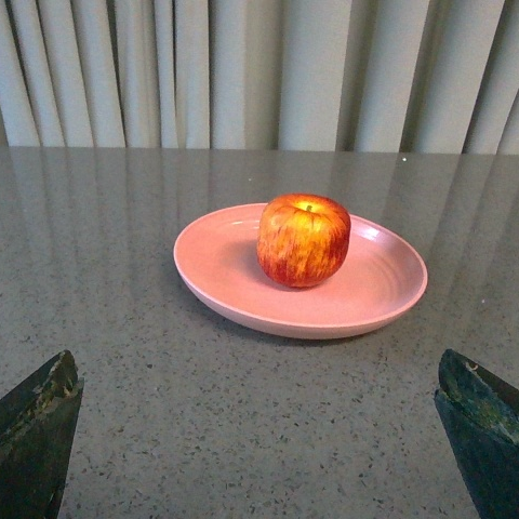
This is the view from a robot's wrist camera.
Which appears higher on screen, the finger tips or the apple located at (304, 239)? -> the apple located at (304, 239)
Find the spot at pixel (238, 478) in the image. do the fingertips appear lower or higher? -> higher
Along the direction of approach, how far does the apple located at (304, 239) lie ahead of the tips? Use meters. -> 0.189
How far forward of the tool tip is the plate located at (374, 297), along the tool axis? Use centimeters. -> 19.1
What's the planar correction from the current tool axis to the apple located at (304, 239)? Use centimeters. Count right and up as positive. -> [5.5, -6.4]
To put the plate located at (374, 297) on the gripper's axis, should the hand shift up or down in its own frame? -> down
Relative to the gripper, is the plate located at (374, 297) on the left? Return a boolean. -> false
